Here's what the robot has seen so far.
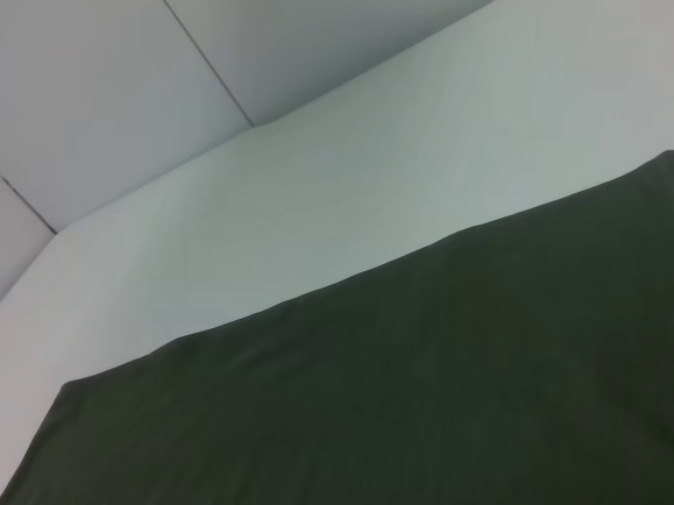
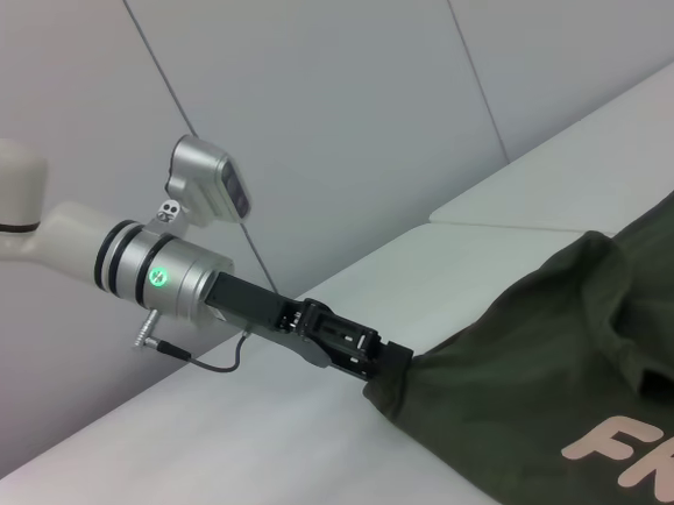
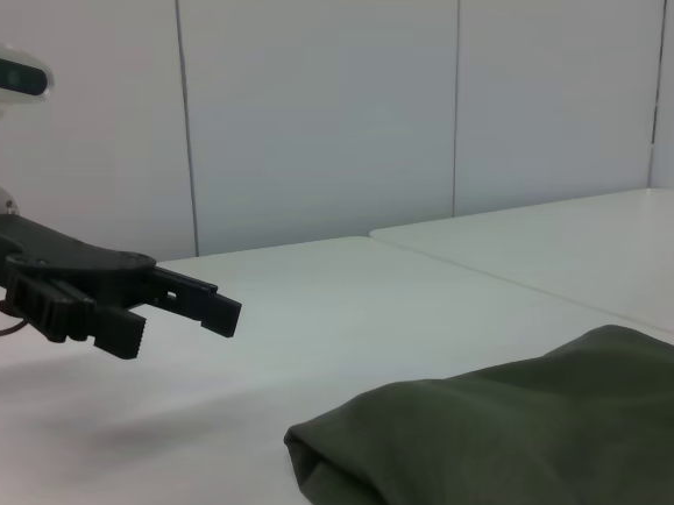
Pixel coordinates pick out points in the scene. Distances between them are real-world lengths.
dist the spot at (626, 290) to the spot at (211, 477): 46 cm
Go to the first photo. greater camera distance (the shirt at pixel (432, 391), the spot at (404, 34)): the spot at (404, 34)
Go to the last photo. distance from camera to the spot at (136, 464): 38 cm
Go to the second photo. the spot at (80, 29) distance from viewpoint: 80 cm
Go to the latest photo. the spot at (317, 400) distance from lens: 45 cm
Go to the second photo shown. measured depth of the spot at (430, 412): 49 cm
